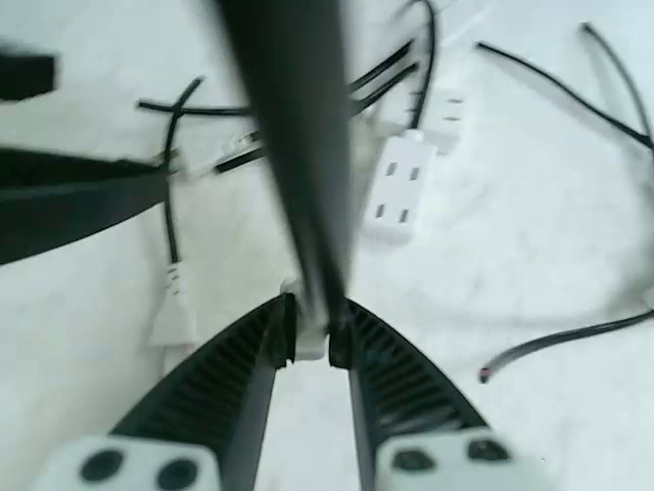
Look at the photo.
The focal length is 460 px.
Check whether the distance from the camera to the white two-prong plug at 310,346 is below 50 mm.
No.
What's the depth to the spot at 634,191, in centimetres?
About 25.6 cm.
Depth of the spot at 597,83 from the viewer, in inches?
About 11.2 in.
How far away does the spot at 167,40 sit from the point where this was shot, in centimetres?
About 31.3 cm.
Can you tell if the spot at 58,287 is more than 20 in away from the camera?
No.
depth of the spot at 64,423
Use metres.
About 0.218 m.
